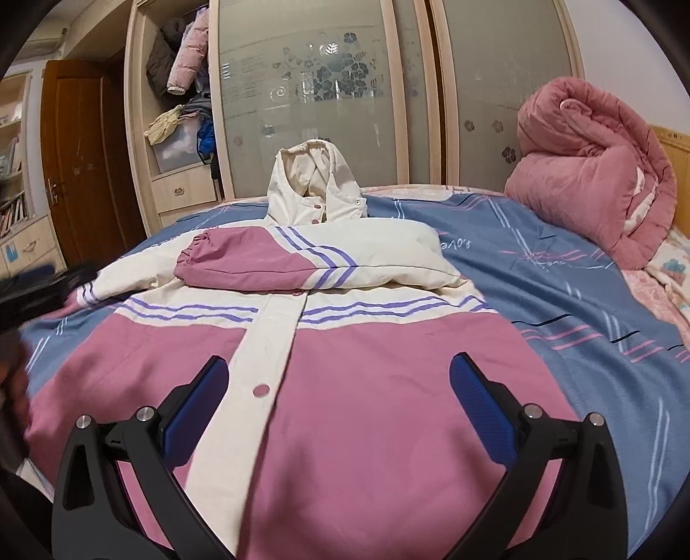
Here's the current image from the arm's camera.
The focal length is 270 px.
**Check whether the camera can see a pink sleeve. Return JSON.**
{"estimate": true}

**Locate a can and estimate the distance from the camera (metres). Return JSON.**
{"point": null, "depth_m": null}

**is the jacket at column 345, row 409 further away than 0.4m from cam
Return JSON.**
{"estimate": false}

